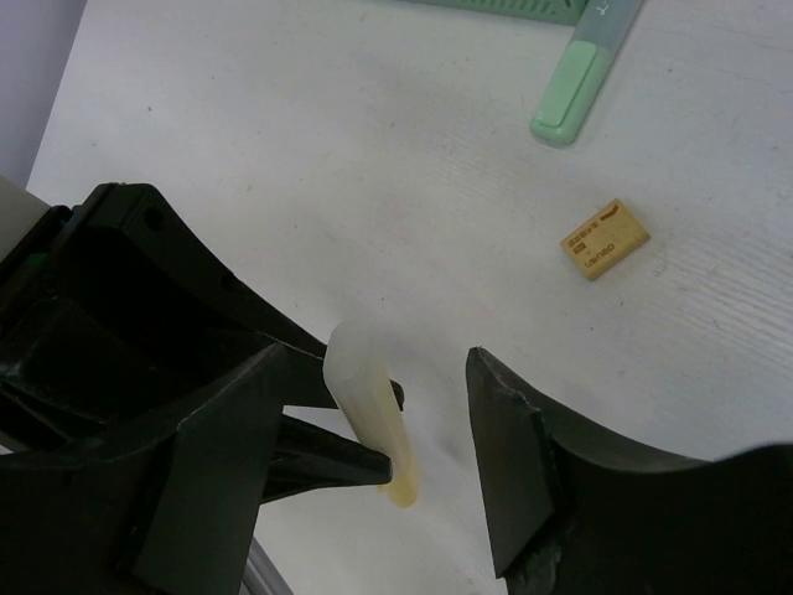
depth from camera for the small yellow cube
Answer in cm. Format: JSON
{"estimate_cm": 21.4}
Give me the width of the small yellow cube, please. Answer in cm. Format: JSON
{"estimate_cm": 3.1}
